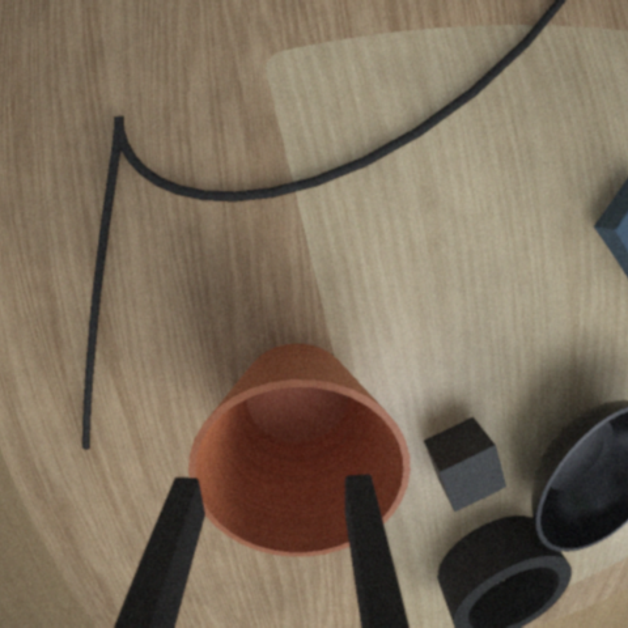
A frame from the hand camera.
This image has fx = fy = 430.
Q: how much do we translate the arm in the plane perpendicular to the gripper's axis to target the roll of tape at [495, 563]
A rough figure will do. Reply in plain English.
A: You'd go 0.14 m right and 0.13 m down.
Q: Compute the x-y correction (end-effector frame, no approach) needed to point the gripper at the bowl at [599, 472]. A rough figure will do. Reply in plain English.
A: 0.24 m right and 0.09 m down to line up with the bowl.
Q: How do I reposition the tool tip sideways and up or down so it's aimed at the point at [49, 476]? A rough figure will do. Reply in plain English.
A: Move 0.17 m left and 0.08 m down to align with the point at [49, 476].
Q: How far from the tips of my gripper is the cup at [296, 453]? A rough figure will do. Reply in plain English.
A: The cup at [296, 453] is 0.10 m away.
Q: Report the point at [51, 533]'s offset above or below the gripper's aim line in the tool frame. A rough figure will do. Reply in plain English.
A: Estimate: 0.14 m down.
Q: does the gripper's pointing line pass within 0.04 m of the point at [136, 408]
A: no
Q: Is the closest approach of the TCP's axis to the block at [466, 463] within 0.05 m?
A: no
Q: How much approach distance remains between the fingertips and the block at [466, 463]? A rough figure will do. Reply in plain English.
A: Around 0.07 m forward.
